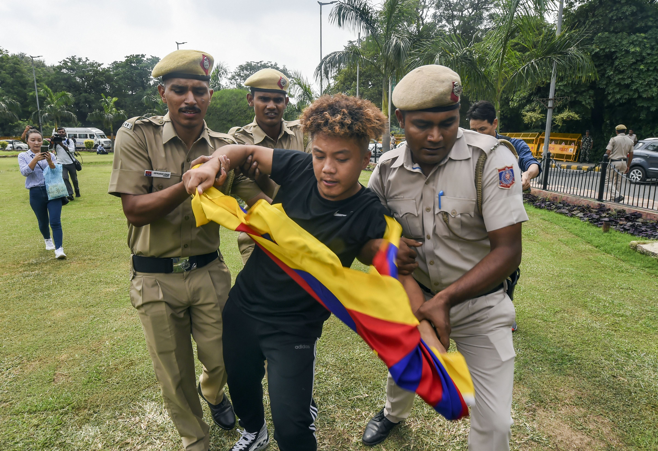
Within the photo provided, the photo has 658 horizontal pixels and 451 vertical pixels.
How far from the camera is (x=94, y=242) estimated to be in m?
8.17

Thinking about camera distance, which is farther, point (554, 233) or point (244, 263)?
point (554, 233)

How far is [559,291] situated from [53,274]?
7644mm

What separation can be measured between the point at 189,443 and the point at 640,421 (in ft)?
10.9

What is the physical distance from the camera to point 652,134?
22969 millimetres

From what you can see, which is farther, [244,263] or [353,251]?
[244,263]

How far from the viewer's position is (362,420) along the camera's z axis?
10.3 feet

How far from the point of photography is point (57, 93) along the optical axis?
173 feet

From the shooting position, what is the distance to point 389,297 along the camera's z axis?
199cm

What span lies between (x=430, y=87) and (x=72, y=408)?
357 centimetres

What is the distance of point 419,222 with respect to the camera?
248 cm

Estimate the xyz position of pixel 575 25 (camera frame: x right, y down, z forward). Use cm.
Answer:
(1567, -1266, 2520)

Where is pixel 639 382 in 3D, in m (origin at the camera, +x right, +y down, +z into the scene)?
(2.72, 1.38, 3.47)

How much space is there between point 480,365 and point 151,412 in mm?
2535

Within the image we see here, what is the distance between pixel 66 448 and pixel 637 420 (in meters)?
4.19

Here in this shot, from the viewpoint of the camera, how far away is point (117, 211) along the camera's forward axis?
37.3 feet

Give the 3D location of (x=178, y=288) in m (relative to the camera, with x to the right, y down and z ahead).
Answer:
(-0.99, 0.41, 2.62)

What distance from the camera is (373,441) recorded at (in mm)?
2859

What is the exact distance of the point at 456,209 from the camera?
2.34 m

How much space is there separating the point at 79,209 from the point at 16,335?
27.0ft

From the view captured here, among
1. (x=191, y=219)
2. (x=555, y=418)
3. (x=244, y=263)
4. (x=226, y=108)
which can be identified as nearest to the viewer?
(x=191, y=219)

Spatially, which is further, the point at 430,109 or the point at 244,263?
the point at 244,263

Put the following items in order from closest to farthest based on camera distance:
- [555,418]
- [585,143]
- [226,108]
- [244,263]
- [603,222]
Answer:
1. [555,418]
2. [244,263]
3. [603,222]
4. [226,108]
5. [585,143]
